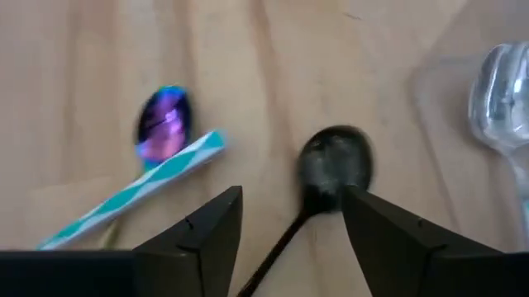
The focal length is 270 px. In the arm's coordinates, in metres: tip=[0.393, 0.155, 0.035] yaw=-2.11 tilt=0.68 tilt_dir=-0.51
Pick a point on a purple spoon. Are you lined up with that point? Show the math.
Purple spoon: pixel (164, 124)
Going straight down, the gripper lands at: (287, 204)
Gap right in the picture ≈ -0.062 m
Gap up in the picture ≈ 0.037 m
Picture right, in the arm's axes = (cos(yaw), sin(yaw)) = (cos(-2.11), sin(-2.11)) = (-0.513, -0.858)
Picture up, in the arm's axes = (-sin(yaw), cos(yaw)) = (0.858, -0.513)
Move = gap right * picture right + gap up * picture up = -0.062 * (-0.513, -0.858) + 0.037 * (0.858, -0.513) = (0.064, 0.034) m
Goal = tip + move = (0.393, 0.155) + (0.064, 0.034) = (0.457, 0.189) m
Distance to move = sqrt(0.064^2 + 0.034^2) = 0.072 m
Lined up (within 0.02 m)? 0.072 >= 0.02, so no
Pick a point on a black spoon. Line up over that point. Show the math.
Black spoon: pixel (331, 168)
Going straight down, the gripper lands at: (287, 204)
Gap right in the picture ≈ 0.023 m
Gap up in the picture ≈ 0.017 m
Picture right, in the arm's axes = (cos(yaw), sin(yaw)) = (cos(-2.11), sin(-2.11)) = (-0.513, -0.858)
Picture up, in the arm's axes = (-sin(yaw), cos(yaw)) = (0.858, -0.513)
Move = gap right * picture right + gap up * picture up = 0.023 * (-0.513, -0.858) + 0.017 * (0.858, -0.513) = (0.003, -0.028) m
Goal = tip + move = (0.393, 0.155) + (0.003, -0.028) = (0.396, 0.127) m
Distance to move = sqrt(0.003^2 + (-0.028)^2) = 0.028 m
Lined up before moving (within 0.02 m)? 0.028 >= 0.02, so no
